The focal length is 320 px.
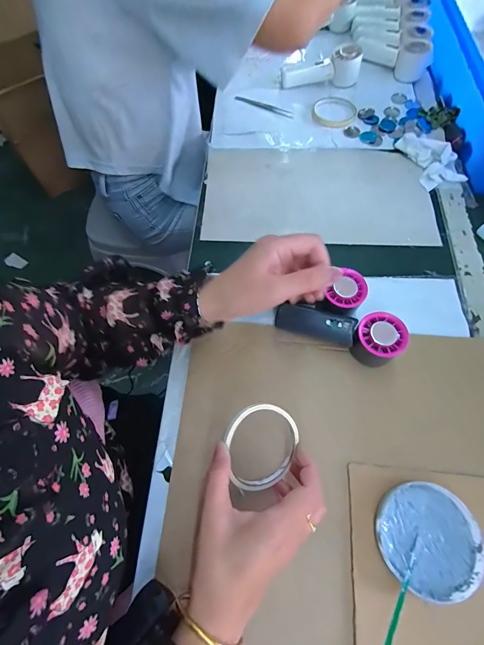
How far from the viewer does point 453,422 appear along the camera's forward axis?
1.240 ft

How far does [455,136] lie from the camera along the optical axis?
1.875 feet

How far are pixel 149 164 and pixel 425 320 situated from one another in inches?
21.78

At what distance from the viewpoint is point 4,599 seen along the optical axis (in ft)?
0.539

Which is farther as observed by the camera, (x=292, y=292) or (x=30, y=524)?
(x=292, y=292)

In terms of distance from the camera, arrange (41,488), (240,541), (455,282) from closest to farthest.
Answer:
(41,488) < (240,541) < (455,282)

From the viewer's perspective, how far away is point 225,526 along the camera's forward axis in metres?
0.273

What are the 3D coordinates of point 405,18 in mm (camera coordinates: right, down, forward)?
(345, -642, 670)

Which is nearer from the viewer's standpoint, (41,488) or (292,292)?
(41,488)

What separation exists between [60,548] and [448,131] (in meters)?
0.801

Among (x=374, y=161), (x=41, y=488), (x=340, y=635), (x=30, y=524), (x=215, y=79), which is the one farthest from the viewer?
(x=374, y=161)

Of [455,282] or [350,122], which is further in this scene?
[350,122]

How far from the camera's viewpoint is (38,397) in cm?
20.1

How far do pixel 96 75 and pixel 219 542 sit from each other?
0.644 meters

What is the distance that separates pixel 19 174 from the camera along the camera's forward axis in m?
1.427

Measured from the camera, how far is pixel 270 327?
437 millimetres

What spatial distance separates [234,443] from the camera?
0.366 metres

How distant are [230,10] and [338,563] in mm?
664

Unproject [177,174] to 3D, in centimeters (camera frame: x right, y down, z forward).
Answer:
(-13.0, -30.0, 64.3)

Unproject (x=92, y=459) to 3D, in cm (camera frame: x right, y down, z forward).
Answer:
(-11.0, 10.1, 23.4)

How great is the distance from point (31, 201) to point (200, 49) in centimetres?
136.3

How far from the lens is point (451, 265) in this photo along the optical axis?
0.479 meters

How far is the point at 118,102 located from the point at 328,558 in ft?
2.322
